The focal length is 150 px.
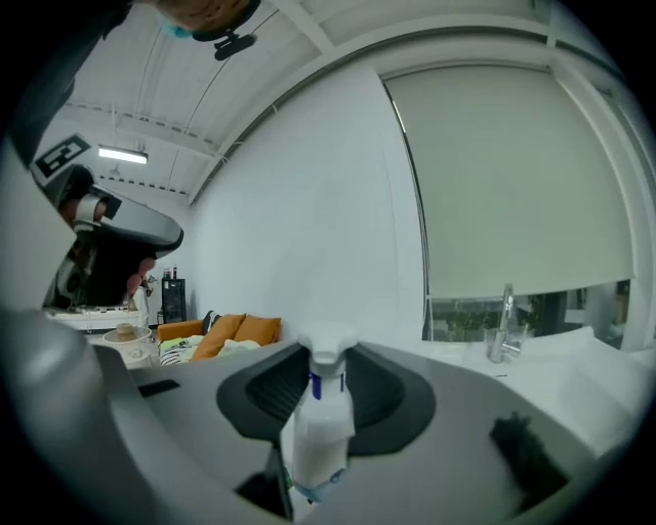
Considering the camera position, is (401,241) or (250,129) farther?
(250,129)

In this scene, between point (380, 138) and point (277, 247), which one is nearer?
point (380, 138)

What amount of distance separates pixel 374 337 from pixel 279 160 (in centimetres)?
126.3

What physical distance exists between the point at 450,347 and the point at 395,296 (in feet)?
0.902

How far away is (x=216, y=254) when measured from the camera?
4.983ft

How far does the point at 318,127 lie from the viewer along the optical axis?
80.2 centimetres

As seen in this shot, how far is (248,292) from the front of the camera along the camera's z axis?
3.572 feet

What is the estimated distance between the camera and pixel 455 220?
56.5 cm

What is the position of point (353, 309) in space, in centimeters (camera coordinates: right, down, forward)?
(9.3, 19.4, 63.3)

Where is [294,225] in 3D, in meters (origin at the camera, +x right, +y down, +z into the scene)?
(-0.205, -0.214, 0.842)

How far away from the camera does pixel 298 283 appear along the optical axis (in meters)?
0.804

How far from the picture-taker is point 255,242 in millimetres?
1056

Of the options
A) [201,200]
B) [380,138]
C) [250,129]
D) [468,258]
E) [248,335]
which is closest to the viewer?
[468,258]

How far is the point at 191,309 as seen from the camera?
7.713 ft

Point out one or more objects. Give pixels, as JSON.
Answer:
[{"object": "white plastic spray bottle", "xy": [315, 426]}]

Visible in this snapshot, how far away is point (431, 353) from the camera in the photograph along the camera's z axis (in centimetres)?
43.1

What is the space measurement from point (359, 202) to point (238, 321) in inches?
42.52

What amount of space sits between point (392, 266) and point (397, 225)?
0.519 ft
